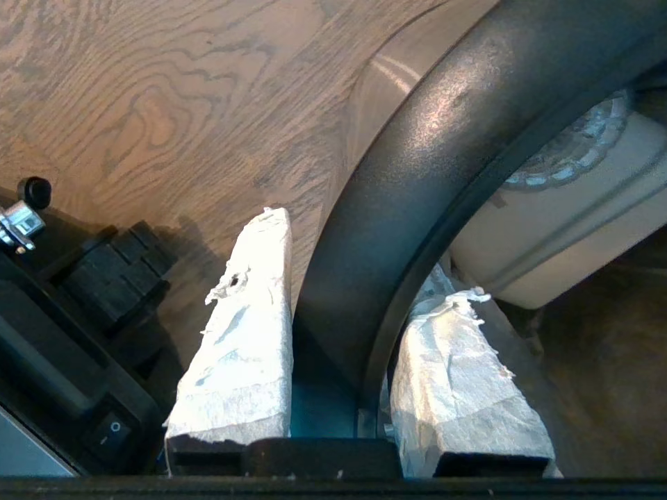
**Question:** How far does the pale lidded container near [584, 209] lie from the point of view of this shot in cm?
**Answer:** 23.4 cm

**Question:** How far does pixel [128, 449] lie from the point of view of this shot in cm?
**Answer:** 27.2 cm

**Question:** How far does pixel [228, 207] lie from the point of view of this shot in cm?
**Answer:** 42.8 cm

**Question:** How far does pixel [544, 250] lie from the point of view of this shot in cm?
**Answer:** 24.8 cm

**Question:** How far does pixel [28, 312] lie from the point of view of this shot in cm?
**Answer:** 25.9 cm

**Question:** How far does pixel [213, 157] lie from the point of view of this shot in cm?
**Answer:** 41.2 cm

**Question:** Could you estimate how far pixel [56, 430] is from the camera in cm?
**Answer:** 24.0 cm

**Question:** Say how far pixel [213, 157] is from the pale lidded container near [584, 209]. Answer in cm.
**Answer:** 30.4 cm

